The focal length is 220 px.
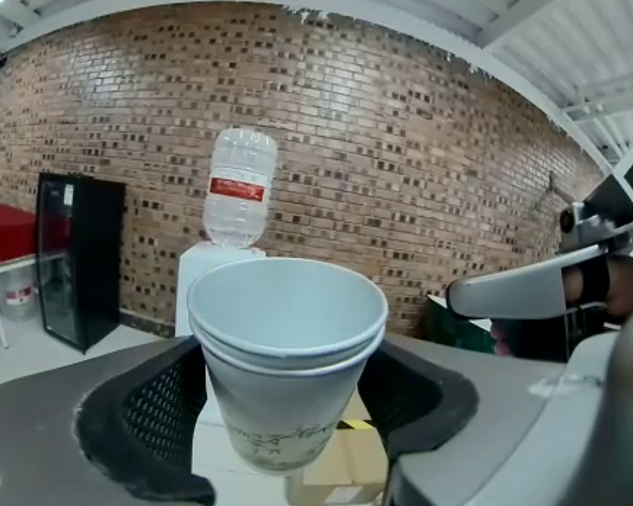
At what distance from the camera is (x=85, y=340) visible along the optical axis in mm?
815

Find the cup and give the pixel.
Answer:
[286, 357]

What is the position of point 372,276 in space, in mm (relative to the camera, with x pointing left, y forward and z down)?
(-359, 1433, 151)

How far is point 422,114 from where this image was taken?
1244 mm

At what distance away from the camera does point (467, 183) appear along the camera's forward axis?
1417 mm

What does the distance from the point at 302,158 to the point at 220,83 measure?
0.685 meters

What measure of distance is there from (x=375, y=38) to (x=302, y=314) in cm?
176.8

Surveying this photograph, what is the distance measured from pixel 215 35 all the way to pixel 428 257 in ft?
6.668

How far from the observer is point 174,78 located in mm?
902

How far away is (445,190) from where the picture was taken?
1.394 metres

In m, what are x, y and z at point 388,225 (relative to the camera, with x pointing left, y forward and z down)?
(-0.453, 1.371, -0.165)

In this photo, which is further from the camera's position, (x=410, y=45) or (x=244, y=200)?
(x=410, y=45)

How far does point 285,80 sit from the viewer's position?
1.045 metres

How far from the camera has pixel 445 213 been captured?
1.432 metres

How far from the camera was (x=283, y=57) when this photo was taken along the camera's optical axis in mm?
1003

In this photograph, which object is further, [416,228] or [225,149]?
[416,228]

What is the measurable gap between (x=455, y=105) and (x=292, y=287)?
1860 millimetres
